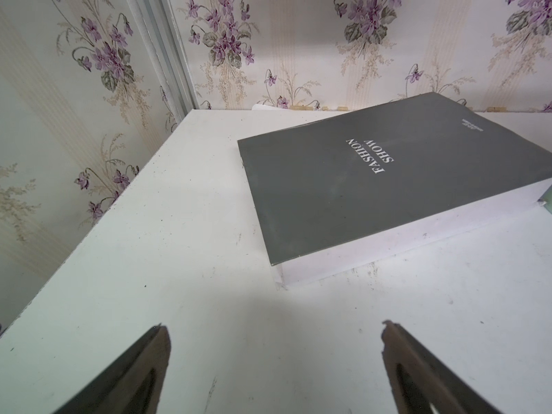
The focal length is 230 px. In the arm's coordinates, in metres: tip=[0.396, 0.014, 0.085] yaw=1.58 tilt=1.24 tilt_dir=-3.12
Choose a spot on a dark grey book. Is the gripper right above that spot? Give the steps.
Dark grey book: at (350, 176)
Spot straight below the gripper: (285, 377)
Error right in the image ~ 0.068 m
Error up in the image ~ 0.138 m
Image right, in the arm's axes = (cos(yaw), sin(yaw)) = (cos(1.58), sin(1.58)) = (-0.009, 1.000)
Image up, in the arm's axes = (-sin(yaw), cos(yaw)) = (-1.000, -0.009)
Move = error right * image right + error up * image up = 0.068 * (-0.009, 1.000) + 0.138 * (-1.000, -0.009) = (-0.139, 0.067) m
Target = tip + move = (0.396, 0.014) + (-0.139, 0.067) = (0.257, 0.081) m
Length of the move = sqrt((-0.139)**2 + 0.067**2) = 0.154 m
Lined up (within 0.02 m)? 0.154 >= 0.02, so no
